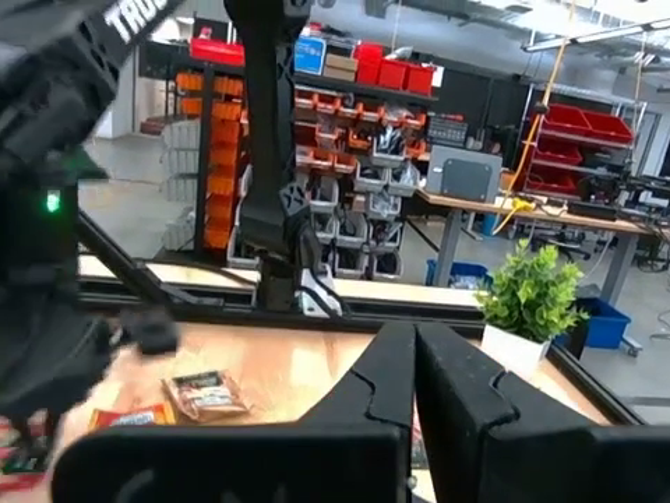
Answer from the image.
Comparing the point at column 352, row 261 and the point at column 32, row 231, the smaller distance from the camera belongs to the point at column 32, row 231.
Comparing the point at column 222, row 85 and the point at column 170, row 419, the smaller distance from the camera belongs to the point at column 170, row 419.
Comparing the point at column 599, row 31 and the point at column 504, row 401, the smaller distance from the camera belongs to the point at column 504, row 401.
